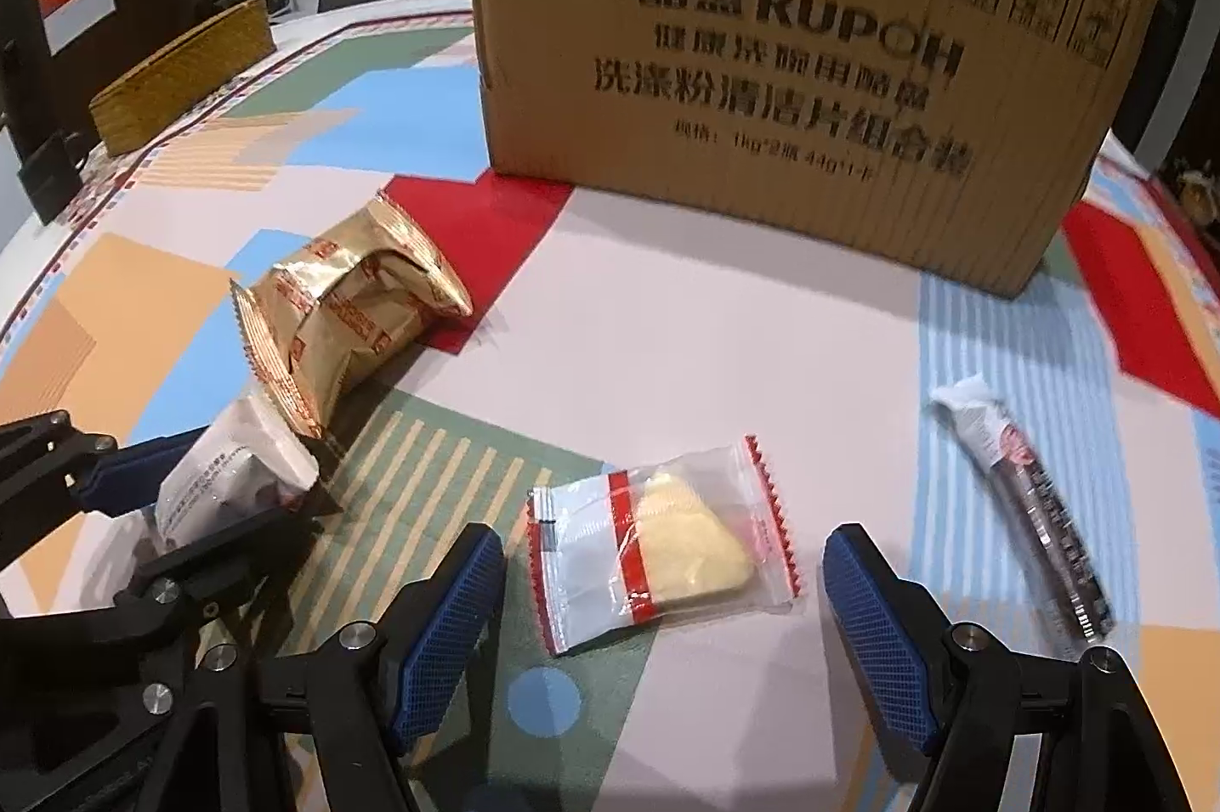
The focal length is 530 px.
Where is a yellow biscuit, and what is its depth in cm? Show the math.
Position in the image: (690, 553)
Endpoints: (640, 546), (724, 525)
Size in pixels = sqrt((724 - 640)^2 + (546 - 525)^2) = 87 px
Actual size: about 2.0 cm
Distance = focal length * actual size / size in pixels = 530 * 2.0 / 87 = 12.2 cm
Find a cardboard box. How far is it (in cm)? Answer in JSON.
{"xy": [865, 47], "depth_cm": 12.7}
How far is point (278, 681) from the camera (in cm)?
5.9
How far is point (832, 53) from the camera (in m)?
0.132
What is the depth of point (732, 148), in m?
0.171
